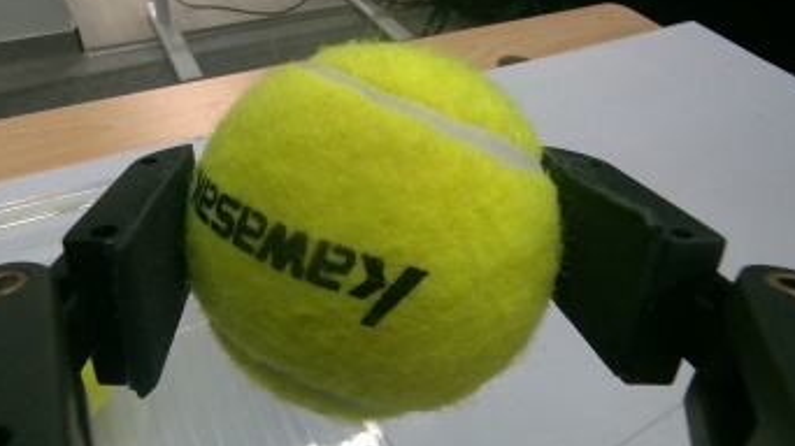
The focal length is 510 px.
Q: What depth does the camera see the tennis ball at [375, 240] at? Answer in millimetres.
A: About 78 millimetres from the camera.
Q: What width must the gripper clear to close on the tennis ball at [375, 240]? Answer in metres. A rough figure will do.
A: I'd estimate 0.07 metres.
